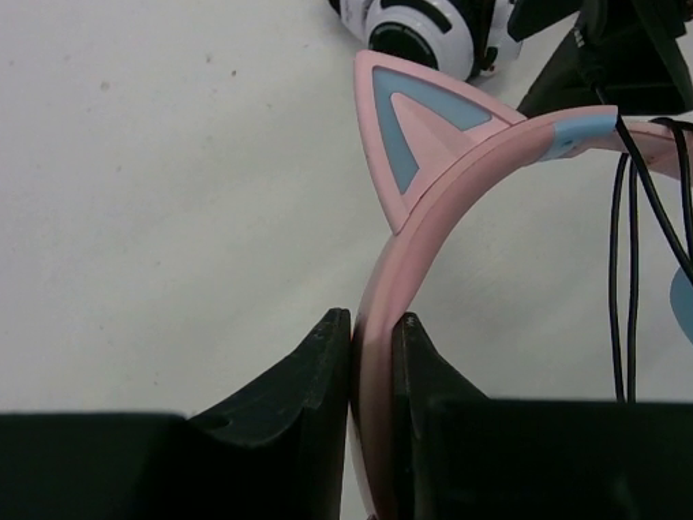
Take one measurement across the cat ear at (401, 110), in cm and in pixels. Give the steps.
True span ≈ 3.9 cm
Edges: (356, 60), (451, 166)
Apparent span = √((451 - 356)² + (166 - 60)²) = 142 px
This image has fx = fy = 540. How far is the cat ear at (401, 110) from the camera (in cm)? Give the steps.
Distance from the camera = focal length · true span / apparent span = 540 · 3.9 / 142 = 14.8 cm
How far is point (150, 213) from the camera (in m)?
0.412
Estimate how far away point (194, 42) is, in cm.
47.3
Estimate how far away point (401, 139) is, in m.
0.144
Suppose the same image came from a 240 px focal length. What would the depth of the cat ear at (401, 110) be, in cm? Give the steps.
Distance from the camera = focal length · true span / apparent span = 240 · 3.9 / 142 = 6.6 cm
